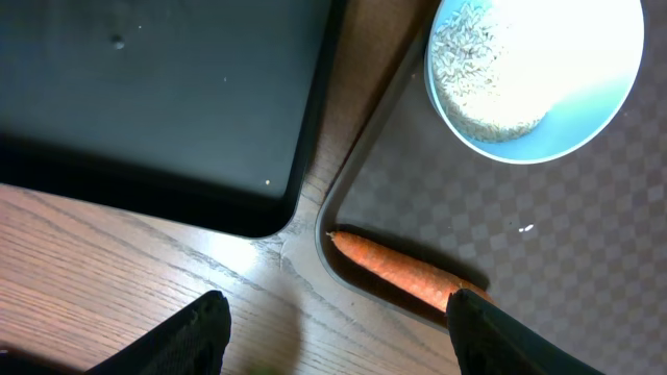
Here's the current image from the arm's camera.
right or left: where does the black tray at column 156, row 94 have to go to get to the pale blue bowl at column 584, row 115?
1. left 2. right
2
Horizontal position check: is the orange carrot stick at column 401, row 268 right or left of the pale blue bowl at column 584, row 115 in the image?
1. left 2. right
1
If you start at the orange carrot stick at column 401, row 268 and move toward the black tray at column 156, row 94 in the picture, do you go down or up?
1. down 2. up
2
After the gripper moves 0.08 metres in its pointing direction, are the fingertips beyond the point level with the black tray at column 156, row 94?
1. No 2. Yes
1
